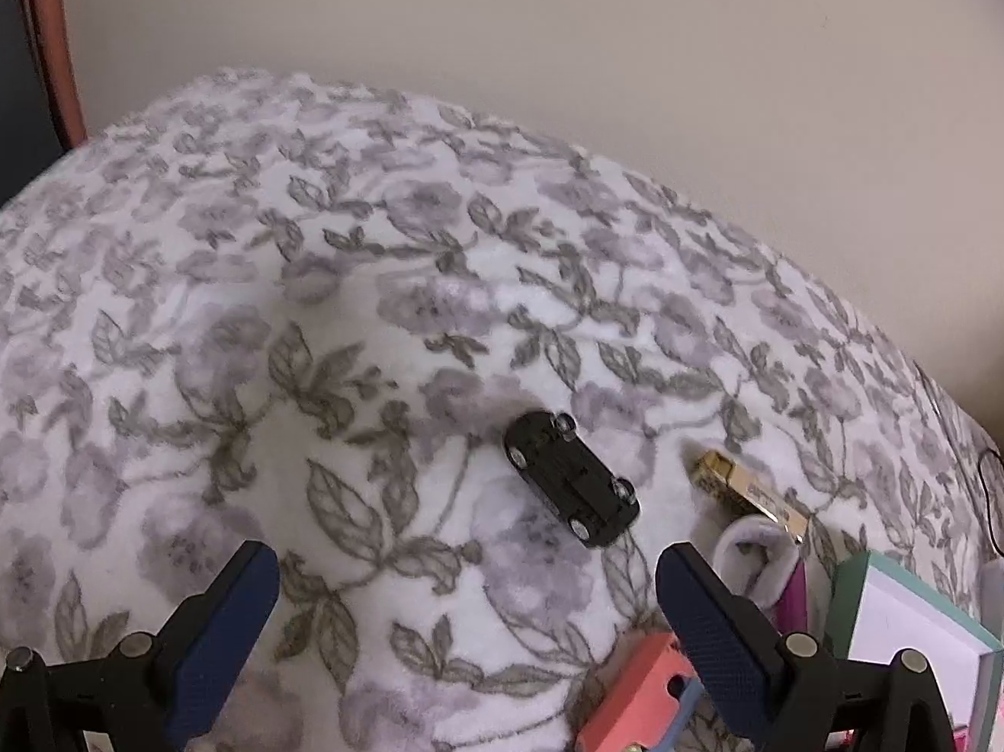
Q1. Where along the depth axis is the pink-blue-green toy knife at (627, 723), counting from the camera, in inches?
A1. Roughly 6.2in

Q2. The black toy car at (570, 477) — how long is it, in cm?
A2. Roughly 7.5cm

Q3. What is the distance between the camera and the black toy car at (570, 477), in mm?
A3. Roughly 211mm

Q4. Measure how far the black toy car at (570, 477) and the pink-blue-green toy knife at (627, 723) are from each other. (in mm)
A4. Roughly 116mm

